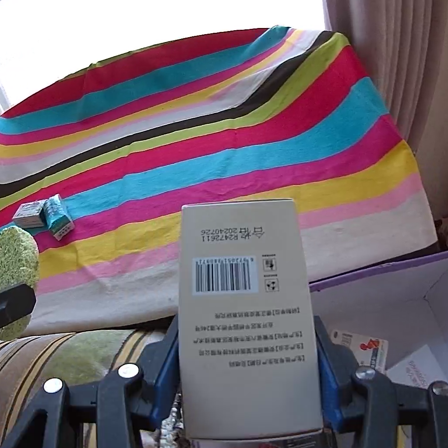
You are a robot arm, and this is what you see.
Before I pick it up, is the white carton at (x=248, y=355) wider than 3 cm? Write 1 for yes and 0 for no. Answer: 1
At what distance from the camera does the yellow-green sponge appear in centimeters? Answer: The yellow-green sponge has a depth from the camera of 11.4 cm.
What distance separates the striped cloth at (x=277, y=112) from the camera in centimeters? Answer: The distance between the lens and the striped cloth at (x=277, y=112) is 40.2 cm.
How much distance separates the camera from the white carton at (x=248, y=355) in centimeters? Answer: In this image, the depth of the white carton at (x=248, y=355) is roughly 8.7 cm.
